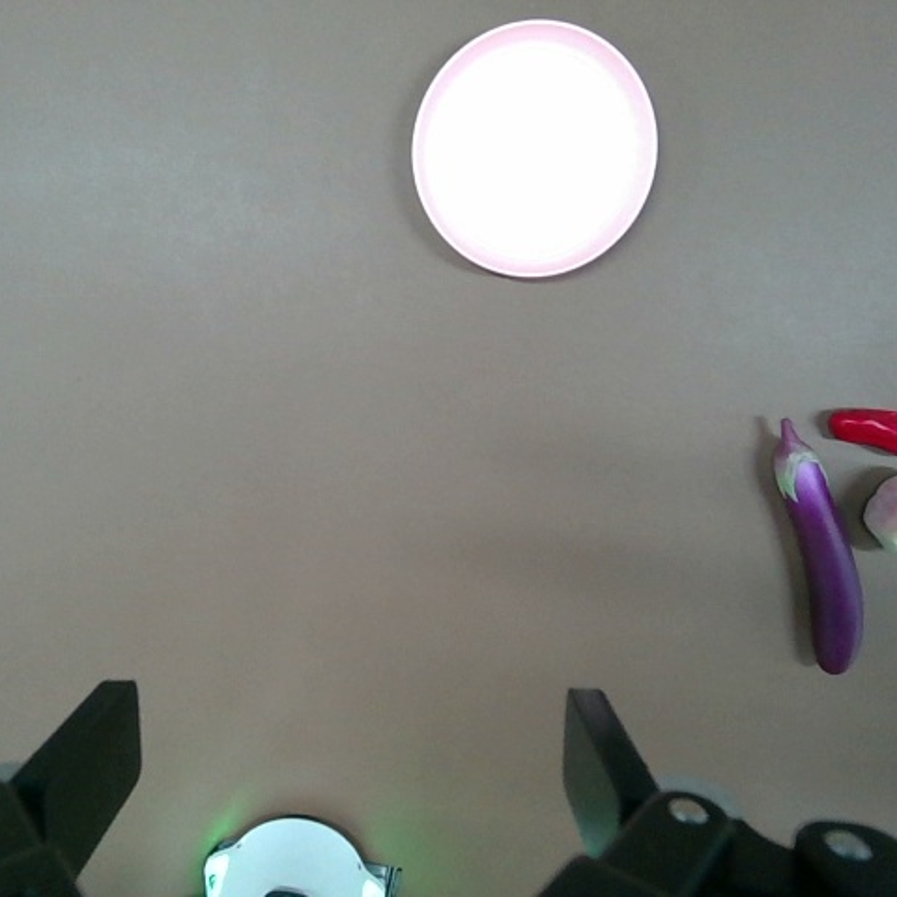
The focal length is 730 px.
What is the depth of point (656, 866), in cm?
9.1
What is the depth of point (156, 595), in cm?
70.3
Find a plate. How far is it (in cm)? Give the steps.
Position in the image: (535, 131)
Opposite edges: (413, 149), (656, 149)
Size in the image = 656 − 413 = 243 px
Actual size ≈ 19.9 cm
Distance = focal length × actual size ÷ size in the image = 730 × 19.9 ÷ 243 = 59.8 cm
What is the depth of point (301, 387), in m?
0.659
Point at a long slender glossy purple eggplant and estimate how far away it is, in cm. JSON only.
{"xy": [834, 587], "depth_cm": 64.8}
